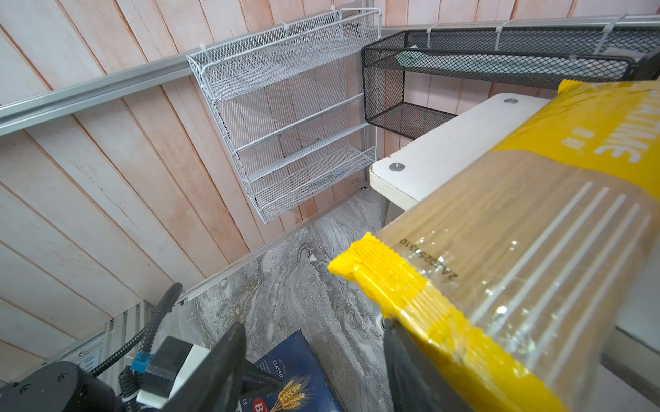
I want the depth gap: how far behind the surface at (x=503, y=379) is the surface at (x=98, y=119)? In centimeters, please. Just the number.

31.8

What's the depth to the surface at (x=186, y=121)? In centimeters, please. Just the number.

45.5

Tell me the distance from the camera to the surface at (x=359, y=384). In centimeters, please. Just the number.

38.0

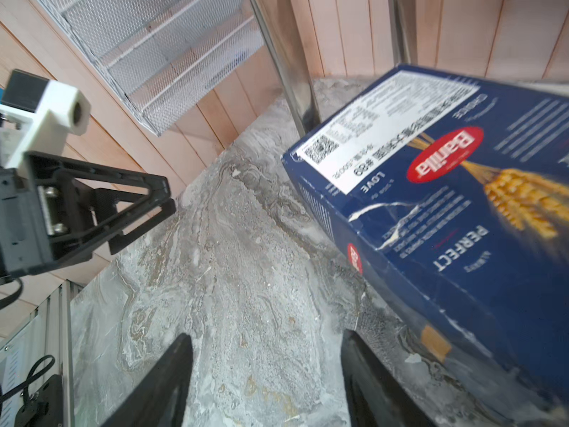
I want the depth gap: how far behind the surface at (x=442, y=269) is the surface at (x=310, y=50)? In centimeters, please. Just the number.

48.2

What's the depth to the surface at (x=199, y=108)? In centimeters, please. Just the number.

55.7

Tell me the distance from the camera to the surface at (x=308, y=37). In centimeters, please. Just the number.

58.6

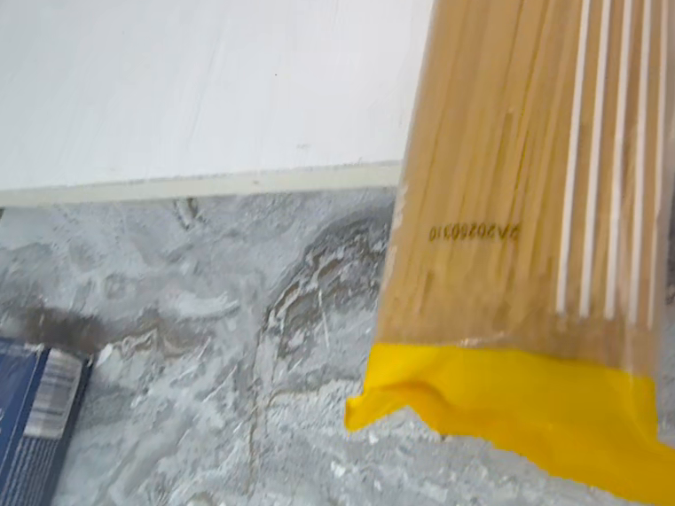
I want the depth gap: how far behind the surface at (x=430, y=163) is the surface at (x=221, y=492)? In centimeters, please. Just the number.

9.9

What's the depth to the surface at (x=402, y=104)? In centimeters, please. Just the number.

22.5

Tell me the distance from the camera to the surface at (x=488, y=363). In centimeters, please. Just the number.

15.1

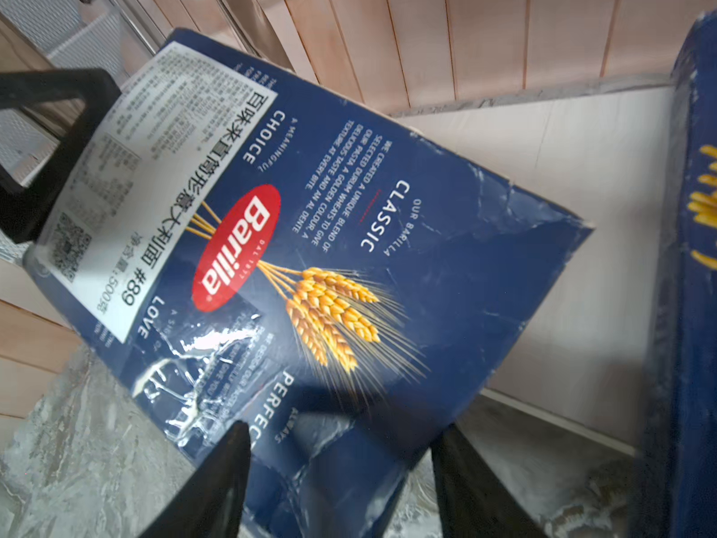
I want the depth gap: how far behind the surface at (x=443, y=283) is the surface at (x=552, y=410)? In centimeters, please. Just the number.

4.3

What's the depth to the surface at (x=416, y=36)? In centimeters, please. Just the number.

36.5

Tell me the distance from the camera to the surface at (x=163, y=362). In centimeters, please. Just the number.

10.2

